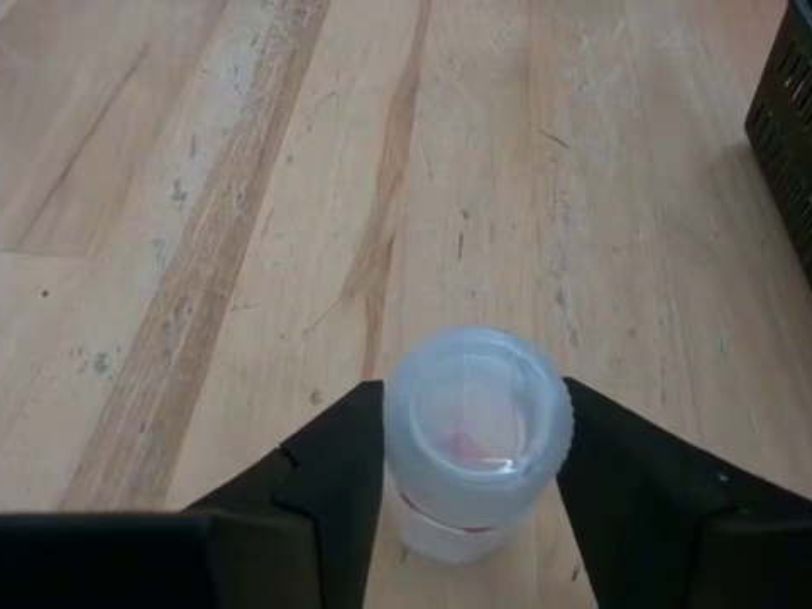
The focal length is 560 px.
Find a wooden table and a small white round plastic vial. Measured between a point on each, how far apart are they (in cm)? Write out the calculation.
Wooden table: at (124, 254), depth ≈ 17.9 cm
Small white round plastic vial: at (476, 425), depth ≈ 9.2 cm
Difference across the image ≈ 11.1 cm
Depth difference = 17.9 - 9.2 = 8.7 cm
Straight-line distance = √(difference across the image² + depth difference²) = √(11.1² + 8.7²) = 14.1 cm
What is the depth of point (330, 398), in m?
0.156
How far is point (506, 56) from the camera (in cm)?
24.4
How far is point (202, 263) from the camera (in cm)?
17.9
